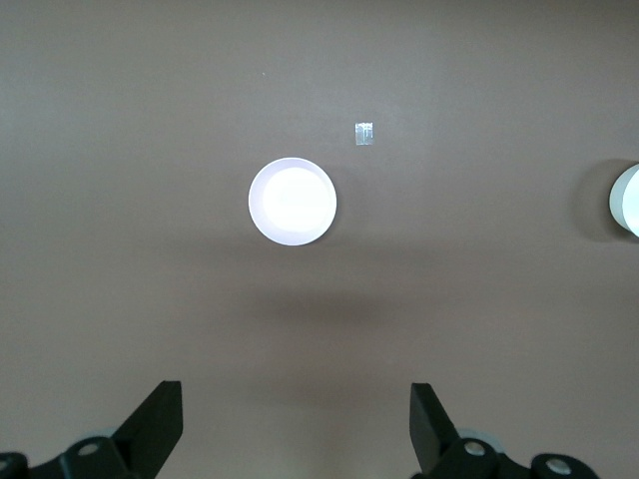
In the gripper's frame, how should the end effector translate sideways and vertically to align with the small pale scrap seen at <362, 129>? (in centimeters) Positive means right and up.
[6.6, 18.9]

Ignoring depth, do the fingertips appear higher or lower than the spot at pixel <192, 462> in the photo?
Higher.

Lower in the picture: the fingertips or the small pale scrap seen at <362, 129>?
The fingertips.

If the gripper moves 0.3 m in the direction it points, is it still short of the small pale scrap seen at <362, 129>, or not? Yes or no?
Yes.

